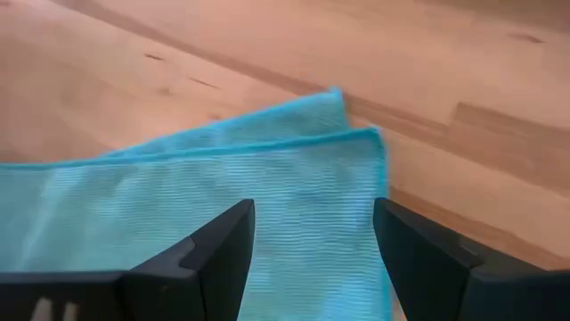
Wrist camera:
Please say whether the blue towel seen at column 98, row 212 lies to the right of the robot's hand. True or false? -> False.
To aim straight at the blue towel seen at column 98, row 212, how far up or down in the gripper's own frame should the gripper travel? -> 0.060 meters down.
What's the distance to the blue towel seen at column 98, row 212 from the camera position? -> Approximately 0.224 meters.
